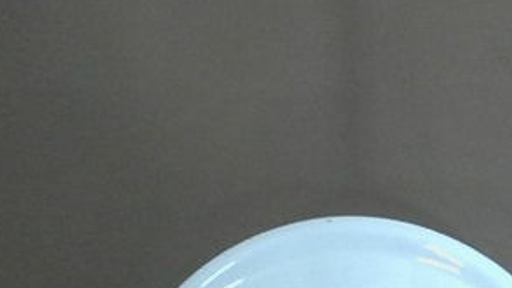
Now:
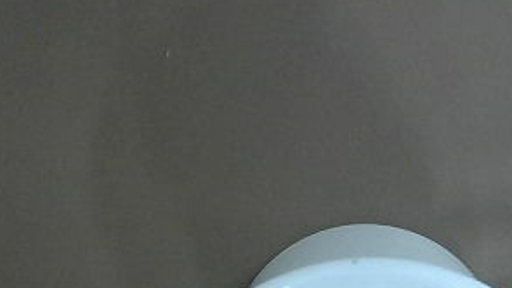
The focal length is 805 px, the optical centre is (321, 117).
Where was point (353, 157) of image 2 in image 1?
out of view
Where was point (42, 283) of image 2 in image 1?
out of view
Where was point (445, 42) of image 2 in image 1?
out of view
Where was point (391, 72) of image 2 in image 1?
out of view
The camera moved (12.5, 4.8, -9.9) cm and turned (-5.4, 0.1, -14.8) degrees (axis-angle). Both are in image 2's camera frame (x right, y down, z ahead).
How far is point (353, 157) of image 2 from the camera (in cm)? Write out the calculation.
Same point in image 1: out of view, so can't triangulate
Depth: about 29.0 cm
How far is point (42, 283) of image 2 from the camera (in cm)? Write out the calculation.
Same point in image 1: out of view, so can't triangulate
Depth: about 29.3 cm
